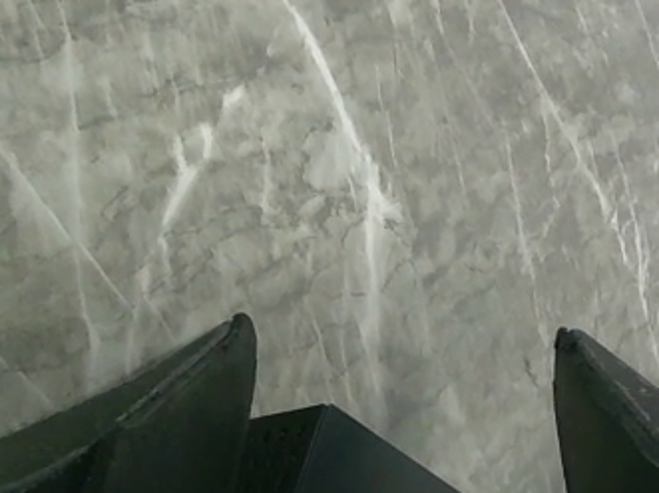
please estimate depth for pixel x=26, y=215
14.2cm
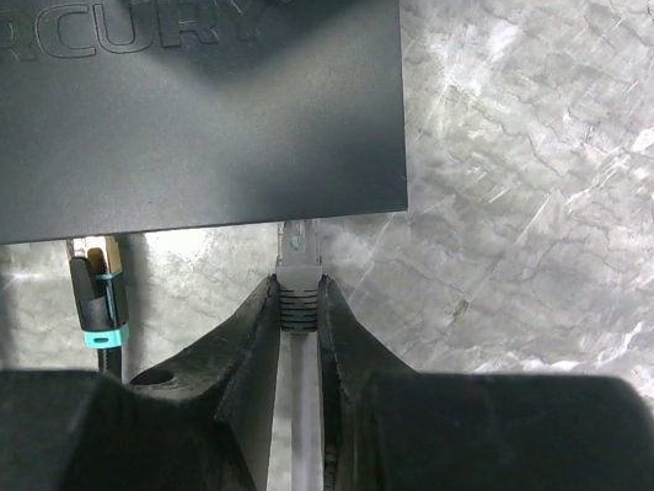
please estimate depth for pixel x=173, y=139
11.6cm
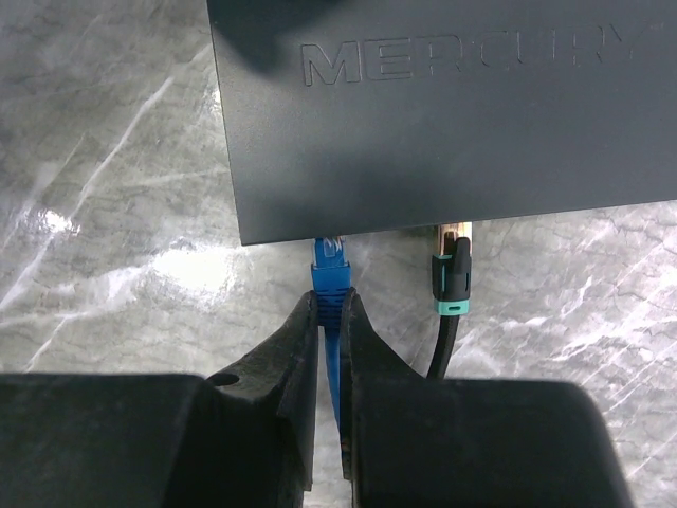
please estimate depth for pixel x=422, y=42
12.0cm
